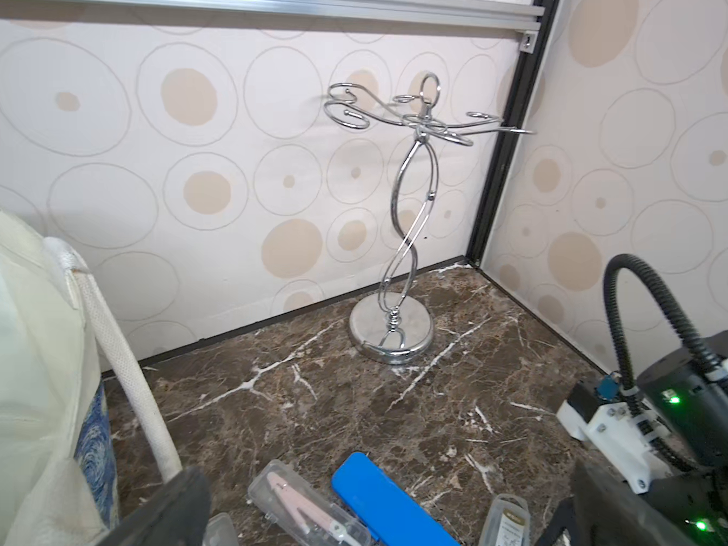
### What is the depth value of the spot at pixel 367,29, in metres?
The camera is 0.485 metres from the spot at pixel 367,29.

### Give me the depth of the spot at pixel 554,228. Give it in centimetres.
The camera is 66.6 centimetres from the spot at pixel 554,228.

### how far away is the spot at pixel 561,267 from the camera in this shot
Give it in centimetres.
66.9 centimetres or so.

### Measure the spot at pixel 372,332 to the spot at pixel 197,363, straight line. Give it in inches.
Looks like 10.2 inches.

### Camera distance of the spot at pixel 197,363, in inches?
Its depth is about 21.4 inches.

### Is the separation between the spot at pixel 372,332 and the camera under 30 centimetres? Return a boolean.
false

